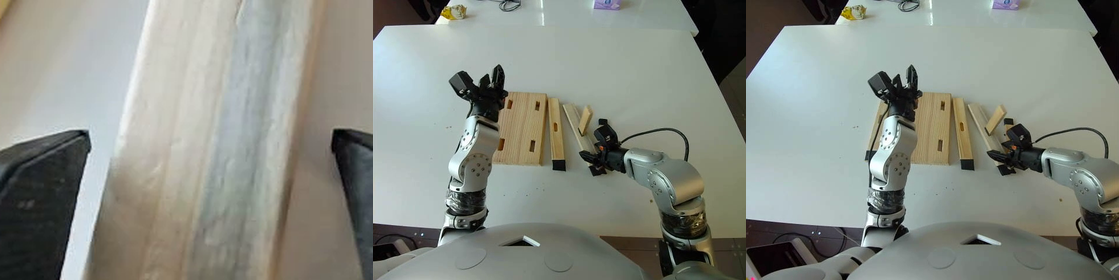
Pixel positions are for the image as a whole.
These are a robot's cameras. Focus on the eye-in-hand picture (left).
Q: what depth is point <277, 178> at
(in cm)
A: Somewhere near 8.6 cm.
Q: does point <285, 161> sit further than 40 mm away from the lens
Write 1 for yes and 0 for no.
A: 1
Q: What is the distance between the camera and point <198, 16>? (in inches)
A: About 3.6 in.
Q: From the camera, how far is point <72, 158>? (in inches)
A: That's 3.7 in.
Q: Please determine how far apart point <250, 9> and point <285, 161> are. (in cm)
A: It comes to 3.6 cm.
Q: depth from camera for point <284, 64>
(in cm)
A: Close to 8.9 cm.
